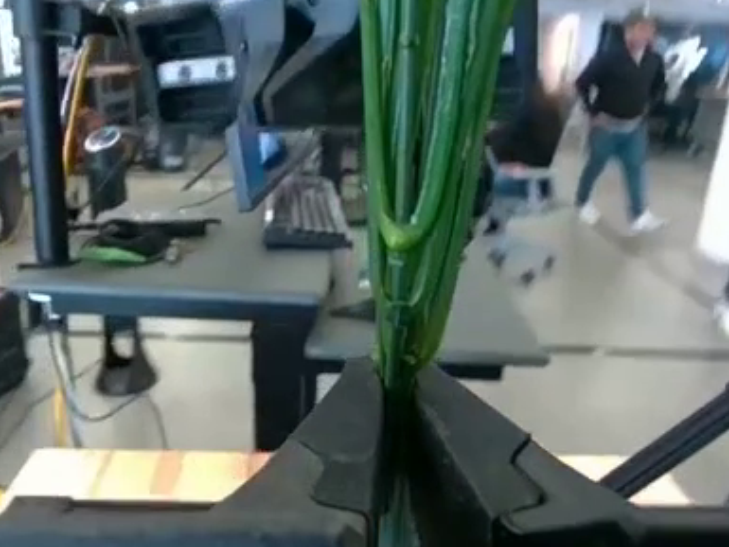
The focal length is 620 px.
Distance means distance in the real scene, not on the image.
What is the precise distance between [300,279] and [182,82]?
642mm

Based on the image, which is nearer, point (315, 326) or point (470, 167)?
point (470, 167)

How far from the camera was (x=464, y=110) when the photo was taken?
83 millimetres

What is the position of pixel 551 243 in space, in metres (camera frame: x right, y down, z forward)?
(1.347, -0.218, 4.497)

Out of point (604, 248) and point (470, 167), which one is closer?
point (470, 167)

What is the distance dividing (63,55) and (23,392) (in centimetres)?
191.3

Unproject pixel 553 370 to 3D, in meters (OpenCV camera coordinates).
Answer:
(0.855, 0.439, 2.818)

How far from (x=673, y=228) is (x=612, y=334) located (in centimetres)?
227.5

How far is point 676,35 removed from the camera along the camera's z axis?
4.827 metres

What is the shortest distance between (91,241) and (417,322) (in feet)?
3.171

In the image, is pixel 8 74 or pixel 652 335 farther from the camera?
pixel 8 74

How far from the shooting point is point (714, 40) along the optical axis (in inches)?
190.11

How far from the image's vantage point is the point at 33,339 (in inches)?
107.79

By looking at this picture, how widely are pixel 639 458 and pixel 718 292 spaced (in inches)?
145.54

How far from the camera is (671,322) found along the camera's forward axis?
3.323m

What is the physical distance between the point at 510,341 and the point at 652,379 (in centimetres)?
214.0

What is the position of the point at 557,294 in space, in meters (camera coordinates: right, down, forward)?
(1.119, 0.122, 3.624)

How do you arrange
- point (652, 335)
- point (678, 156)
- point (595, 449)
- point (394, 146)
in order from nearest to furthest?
1. point (394, 146)
2. point (595, 449)
3. point (652, 335)
4. point (678, 156)

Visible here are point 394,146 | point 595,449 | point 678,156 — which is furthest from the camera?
point 678,156

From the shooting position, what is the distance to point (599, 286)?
374.6 centimetres

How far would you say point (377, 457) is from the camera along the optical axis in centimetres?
7.1

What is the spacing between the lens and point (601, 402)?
2.573 m

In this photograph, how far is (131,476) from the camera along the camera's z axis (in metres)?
0.673
